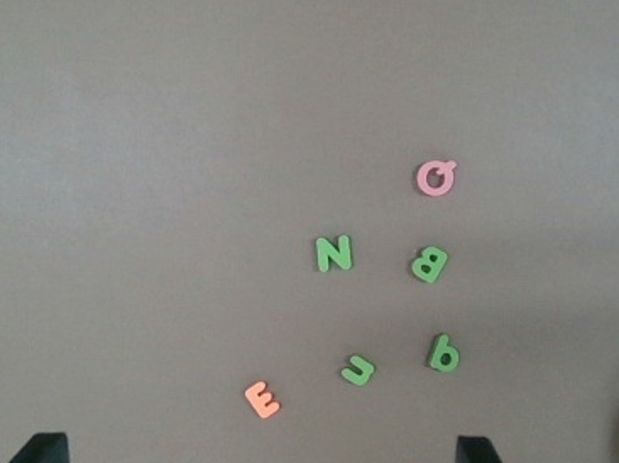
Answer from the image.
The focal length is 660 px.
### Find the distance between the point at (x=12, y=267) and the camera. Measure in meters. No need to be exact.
Around 0.60 meters.

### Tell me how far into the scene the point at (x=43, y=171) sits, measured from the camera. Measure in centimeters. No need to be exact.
Around 60 centimeters.

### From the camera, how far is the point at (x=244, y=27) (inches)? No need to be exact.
Around 24 inches.

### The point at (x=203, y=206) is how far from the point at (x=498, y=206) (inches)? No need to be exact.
Around 11 inches.

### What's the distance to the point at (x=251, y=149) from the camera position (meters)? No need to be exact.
Around 0.60 meters.

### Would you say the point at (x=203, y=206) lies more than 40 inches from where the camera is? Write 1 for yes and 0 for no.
0

